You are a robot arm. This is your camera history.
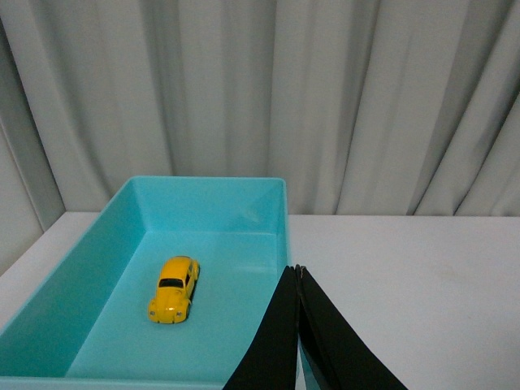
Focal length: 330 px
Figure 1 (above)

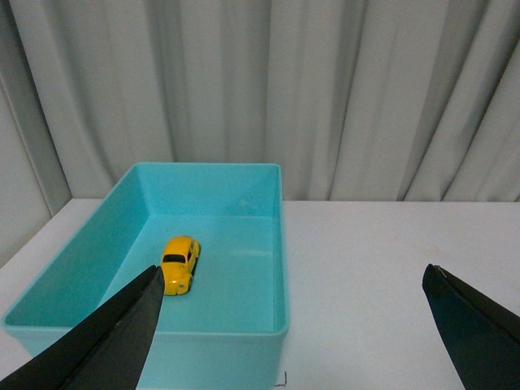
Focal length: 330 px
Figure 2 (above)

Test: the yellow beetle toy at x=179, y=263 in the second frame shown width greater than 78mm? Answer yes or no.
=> No
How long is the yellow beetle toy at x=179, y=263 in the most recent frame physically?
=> 79mm
